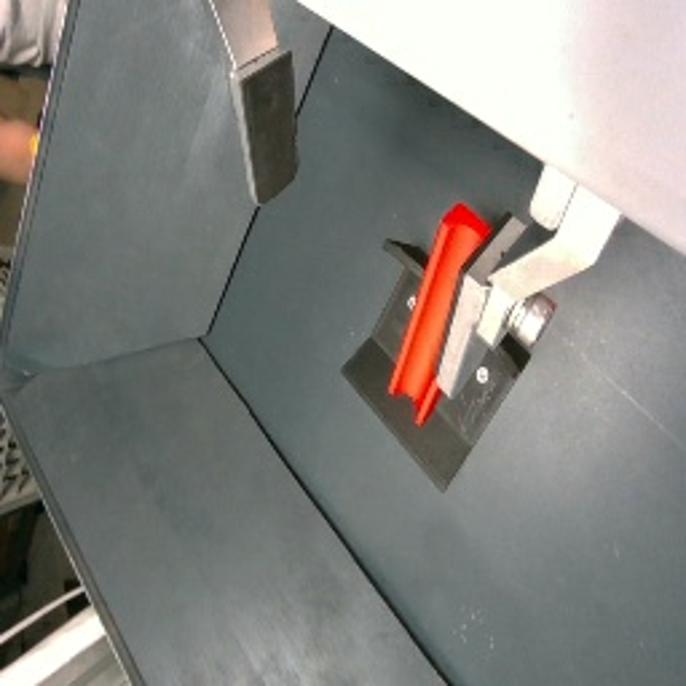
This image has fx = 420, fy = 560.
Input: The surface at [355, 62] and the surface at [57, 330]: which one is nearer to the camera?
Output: The surface at [355, 62].
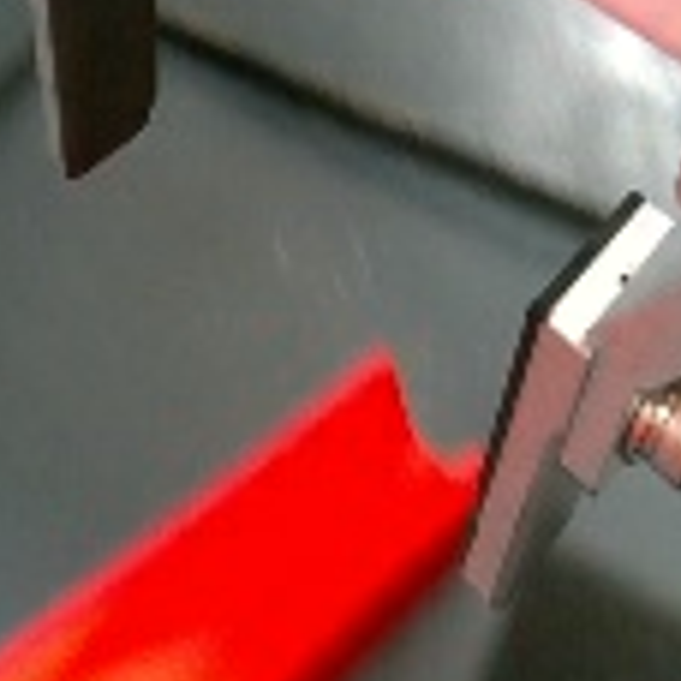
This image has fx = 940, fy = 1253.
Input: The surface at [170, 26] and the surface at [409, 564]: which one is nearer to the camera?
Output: The surface at [409, 564].
